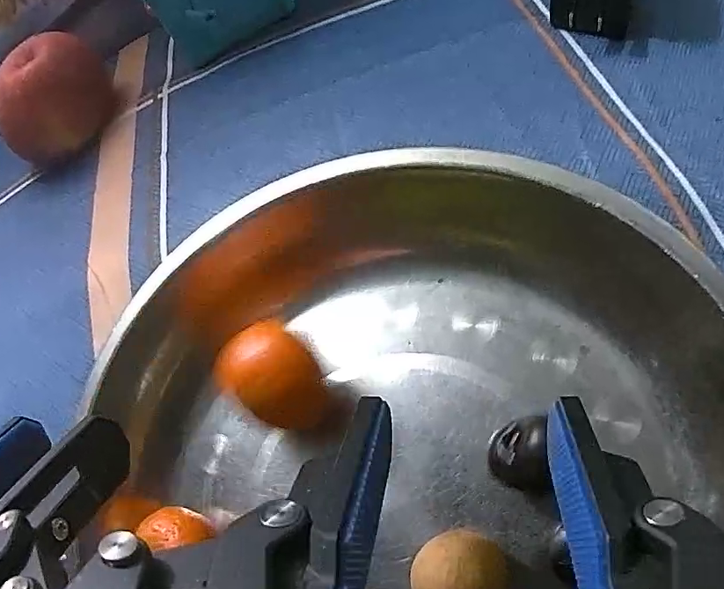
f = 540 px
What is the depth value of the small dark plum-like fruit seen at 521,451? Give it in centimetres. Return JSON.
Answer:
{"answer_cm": 15}
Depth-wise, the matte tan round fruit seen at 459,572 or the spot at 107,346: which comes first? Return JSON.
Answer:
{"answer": "matte tan round fruit seen at 459,572"}
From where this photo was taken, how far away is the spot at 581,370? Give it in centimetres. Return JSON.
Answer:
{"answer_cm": 16}
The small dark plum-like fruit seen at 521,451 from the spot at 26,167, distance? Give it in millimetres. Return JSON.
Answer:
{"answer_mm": 337}
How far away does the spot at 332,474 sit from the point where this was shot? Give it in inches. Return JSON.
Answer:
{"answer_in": 4}
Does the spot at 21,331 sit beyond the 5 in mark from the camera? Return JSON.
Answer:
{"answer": true}
